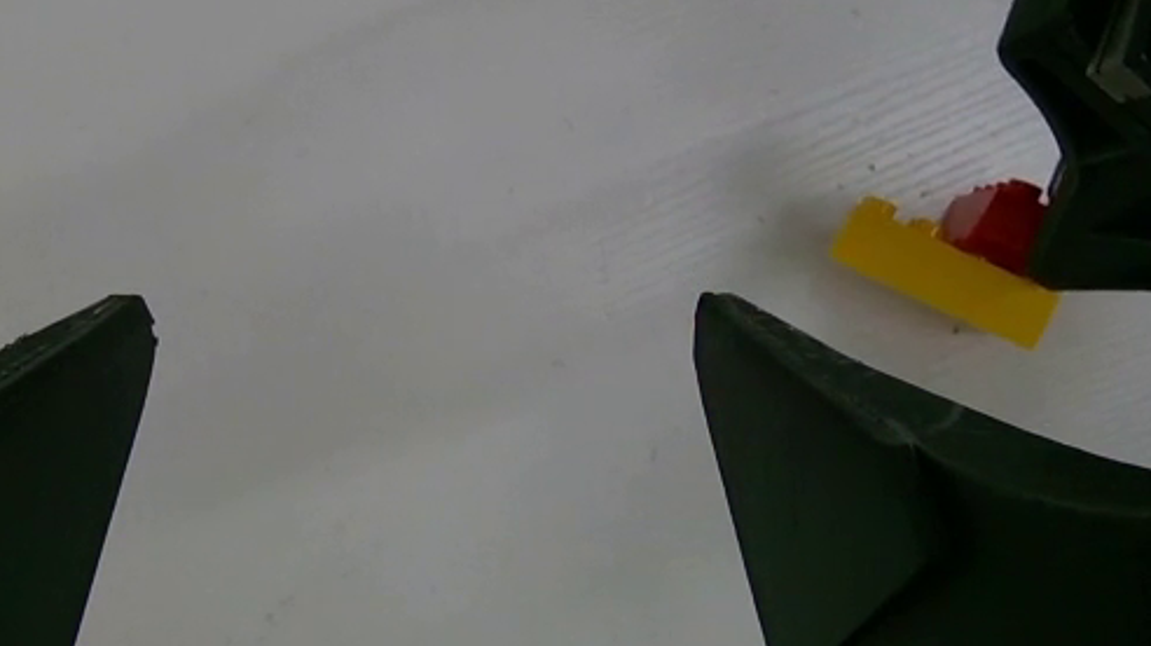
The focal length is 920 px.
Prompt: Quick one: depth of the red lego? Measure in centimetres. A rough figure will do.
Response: 27cm

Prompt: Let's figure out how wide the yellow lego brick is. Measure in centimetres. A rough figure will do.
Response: 2cm

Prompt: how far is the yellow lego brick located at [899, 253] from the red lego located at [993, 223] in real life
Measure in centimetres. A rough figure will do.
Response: 3cm

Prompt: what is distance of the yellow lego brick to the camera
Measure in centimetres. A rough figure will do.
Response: 29cm

